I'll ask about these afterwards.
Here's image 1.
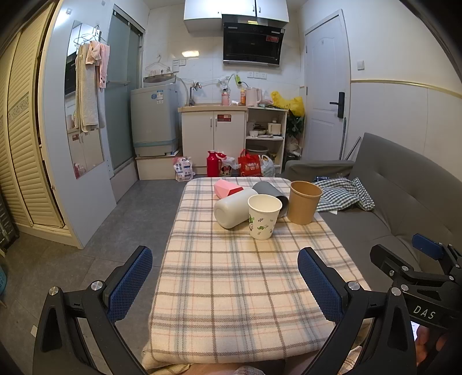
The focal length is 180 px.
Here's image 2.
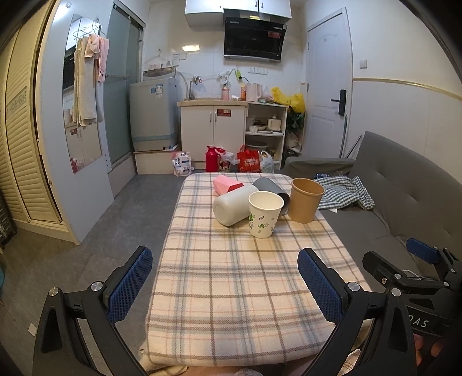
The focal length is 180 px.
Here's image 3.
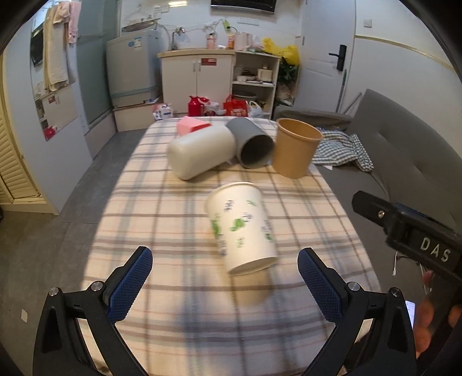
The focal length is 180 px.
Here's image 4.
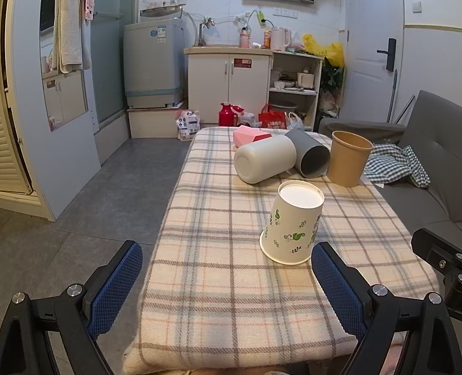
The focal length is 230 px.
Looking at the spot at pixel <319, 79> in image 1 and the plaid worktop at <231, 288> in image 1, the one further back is the spot at pixel <319, 79> in image 1.
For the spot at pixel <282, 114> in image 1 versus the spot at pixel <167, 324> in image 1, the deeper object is the spot at pixel <282, 114> in image 1.
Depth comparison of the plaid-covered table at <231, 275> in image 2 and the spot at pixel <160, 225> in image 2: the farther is the spot at pixel <160, 225> in image 2.
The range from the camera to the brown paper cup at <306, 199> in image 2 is 0.38 meters.
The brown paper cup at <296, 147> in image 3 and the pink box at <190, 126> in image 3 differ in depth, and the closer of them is the brown paper cup.
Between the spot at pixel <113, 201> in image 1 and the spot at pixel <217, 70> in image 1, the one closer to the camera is the spot at pixel <113, 201> in image 1.
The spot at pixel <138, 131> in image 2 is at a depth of 1.70 meters.
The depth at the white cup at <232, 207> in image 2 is 0.37 meters.
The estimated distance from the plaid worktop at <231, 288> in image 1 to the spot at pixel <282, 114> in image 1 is 2.11 meters.
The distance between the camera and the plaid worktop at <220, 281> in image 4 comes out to 0.23 meters.
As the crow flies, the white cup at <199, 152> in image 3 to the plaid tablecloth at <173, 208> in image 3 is 0.09 meters.
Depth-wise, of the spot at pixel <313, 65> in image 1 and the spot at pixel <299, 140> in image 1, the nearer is the spot at pixel <313, 65> in image 1.
